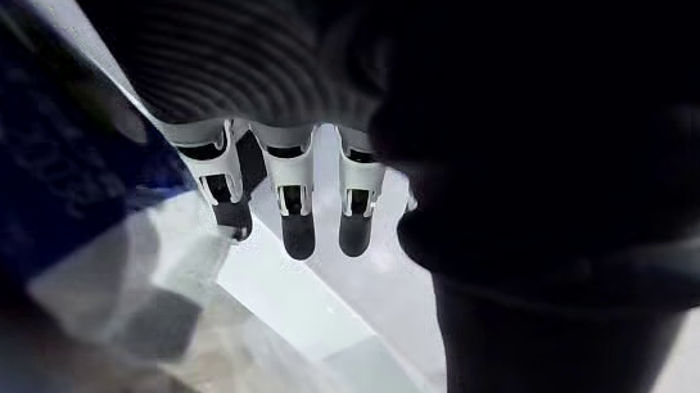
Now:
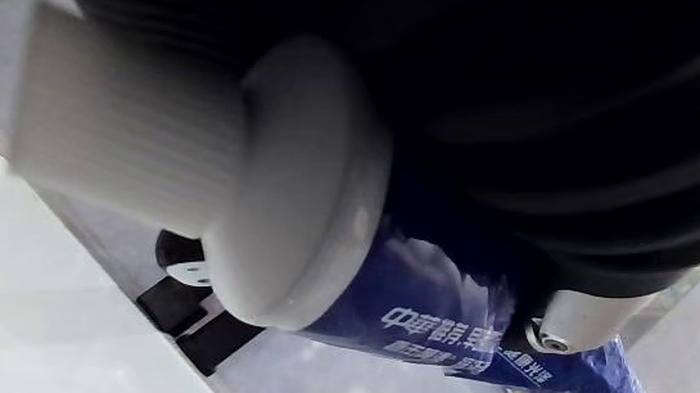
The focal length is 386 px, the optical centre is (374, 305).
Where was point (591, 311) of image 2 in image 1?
moved
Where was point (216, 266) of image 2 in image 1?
moved
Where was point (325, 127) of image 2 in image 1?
moved
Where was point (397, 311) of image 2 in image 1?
moved
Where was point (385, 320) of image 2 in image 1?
moved
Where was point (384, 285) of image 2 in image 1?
moved
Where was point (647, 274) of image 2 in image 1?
on the gripper
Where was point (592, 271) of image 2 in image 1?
on the gripper
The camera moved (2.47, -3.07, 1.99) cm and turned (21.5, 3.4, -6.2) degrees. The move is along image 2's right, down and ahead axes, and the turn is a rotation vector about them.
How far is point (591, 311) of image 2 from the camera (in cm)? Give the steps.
In image 1: it moved, so can't triangulate
Depth ≈ 9.0 cm
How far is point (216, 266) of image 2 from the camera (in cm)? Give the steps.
In image 1: it moved, so can't triangulate
Depth ≈ 6.2 cm
